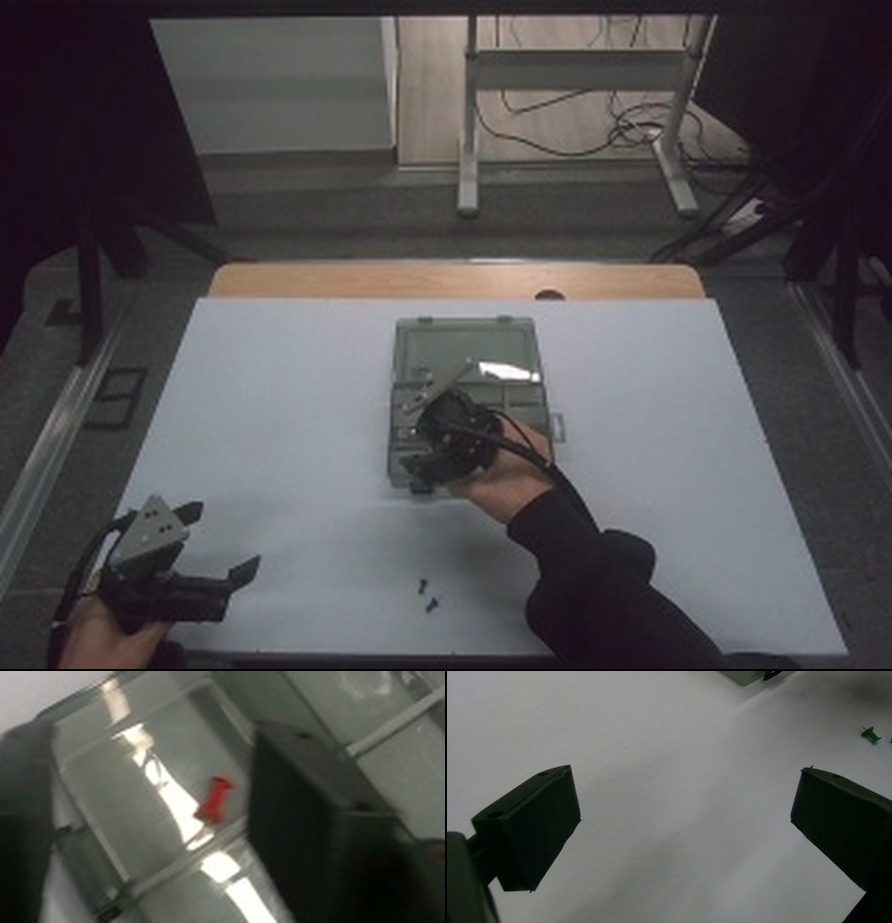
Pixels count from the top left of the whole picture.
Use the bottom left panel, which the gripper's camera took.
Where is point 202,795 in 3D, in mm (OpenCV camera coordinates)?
(-7, -1, 176)

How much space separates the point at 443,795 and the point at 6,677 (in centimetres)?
14.8

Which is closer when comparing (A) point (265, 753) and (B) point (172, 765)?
(A) point (265, 753)

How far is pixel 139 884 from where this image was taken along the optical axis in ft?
0.55

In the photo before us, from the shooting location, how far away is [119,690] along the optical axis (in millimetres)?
146

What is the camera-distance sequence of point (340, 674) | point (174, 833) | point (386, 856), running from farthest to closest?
point (340, 674) → point (174, 833) → point (386, 856)

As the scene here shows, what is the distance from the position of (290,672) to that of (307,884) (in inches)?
4.68

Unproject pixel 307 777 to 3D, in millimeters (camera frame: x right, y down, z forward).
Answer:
(12, -3, 86)

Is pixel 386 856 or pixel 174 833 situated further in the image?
pixel 174 833

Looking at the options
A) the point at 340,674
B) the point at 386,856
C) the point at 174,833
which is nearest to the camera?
the point at 386,856

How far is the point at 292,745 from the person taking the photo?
95 mm

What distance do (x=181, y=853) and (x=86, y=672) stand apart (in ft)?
0.23

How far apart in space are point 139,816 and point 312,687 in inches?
2.91

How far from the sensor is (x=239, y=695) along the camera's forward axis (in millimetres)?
177

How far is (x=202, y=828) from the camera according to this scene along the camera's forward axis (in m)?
0.17

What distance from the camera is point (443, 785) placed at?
19.3 centimetres

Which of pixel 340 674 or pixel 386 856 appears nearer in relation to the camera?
pixel 386 856

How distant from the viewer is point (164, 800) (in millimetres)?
173

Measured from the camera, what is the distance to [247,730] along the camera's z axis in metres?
0.18

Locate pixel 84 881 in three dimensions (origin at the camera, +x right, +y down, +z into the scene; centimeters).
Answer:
(-3.4, 2.1, 13.5)

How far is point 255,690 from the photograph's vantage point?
0.17 metres

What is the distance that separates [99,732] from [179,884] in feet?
0.17
